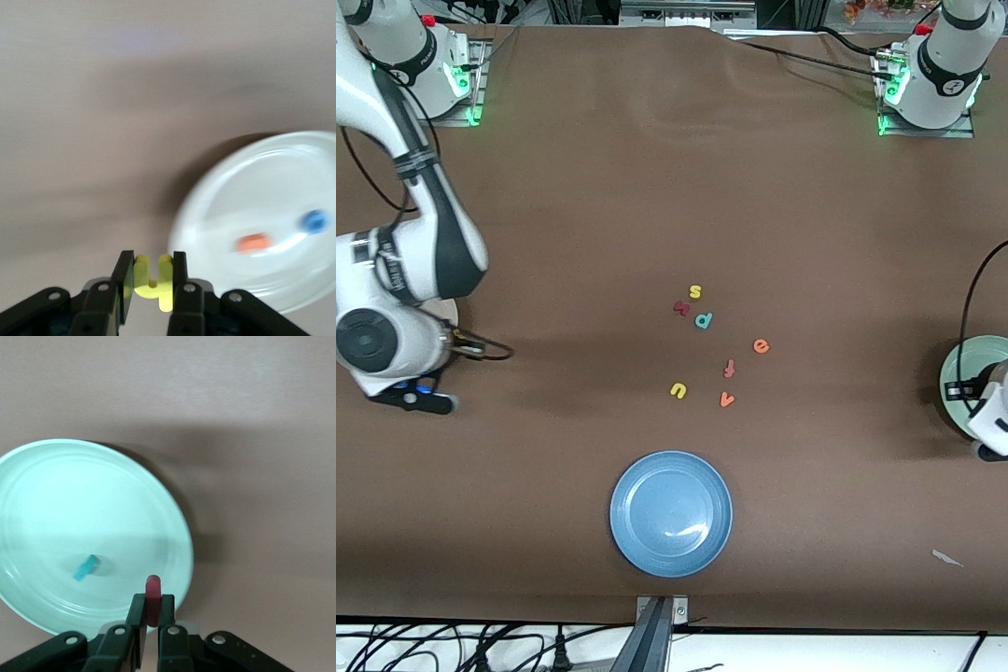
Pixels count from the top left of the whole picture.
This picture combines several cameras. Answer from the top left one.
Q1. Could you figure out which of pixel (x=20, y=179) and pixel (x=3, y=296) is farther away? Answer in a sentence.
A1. Pixel (x=3, y=296) is deeper.

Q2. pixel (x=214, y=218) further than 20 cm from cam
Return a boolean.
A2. True

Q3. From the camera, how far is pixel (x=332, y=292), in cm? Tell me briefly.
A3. Roughly 31.5 cm.

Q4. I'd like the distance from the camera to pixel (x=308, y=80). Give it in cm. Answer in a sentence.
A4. I'd estimate 21.4 cm.

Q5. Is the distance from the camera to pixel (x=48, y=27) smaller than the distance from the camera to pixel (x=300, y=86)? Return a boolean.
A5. True

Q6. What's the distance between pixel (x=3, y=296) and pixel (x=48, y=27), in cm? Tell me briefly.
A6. Around 23.7 cm, point to point.

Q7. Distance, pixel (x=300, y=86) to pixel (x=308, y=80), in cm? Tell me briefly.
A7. Somewhere around 0.8 cm.

